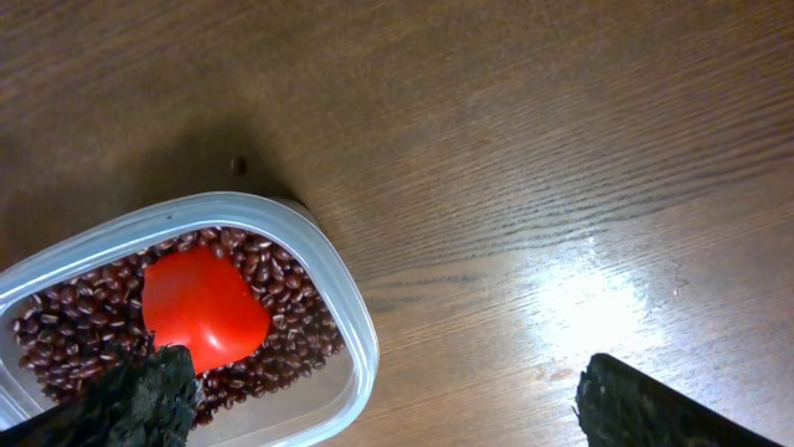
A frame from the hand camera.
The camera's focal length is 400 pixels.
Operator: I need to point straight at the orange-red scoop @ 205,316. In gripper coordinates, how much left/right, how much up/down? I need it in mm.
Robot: left: 80 mm and down: 35 mm
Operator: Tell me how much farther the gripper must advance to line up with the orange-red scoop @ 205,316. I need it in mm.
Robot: ~65 mm
